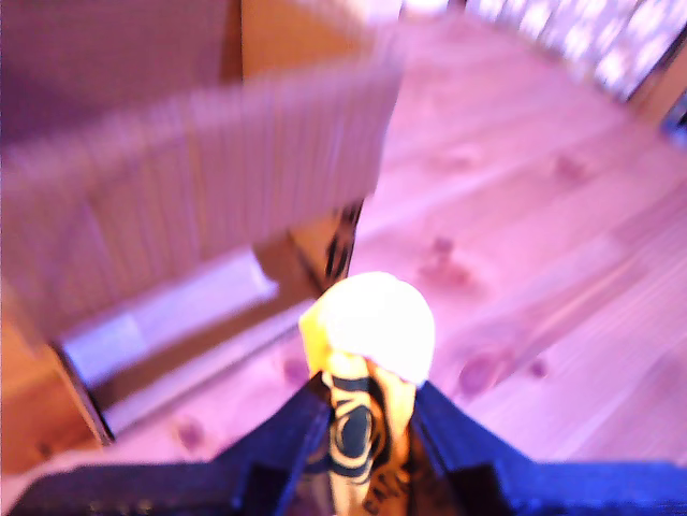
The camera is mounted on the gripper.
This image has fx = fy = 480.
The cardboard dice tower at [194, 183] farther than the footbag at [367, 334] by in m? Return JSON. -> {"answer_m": 0.069}
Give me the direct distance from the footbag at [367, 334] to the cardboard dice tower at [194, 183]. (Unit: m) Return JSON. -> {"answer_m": 0.097}
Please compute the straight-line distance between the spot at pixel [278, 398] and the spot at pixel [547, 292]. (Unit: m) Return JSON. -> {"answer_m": 0.208}
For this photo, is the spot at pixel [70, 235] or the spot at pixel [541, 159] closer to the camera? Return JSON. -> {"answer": "spot at pixel [70, 235]"}
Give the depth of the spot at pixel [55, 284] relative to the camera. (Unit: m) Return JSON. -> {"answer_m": 0.156}
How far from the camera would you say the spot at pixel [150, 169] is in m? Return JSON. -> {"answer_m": 0.149}
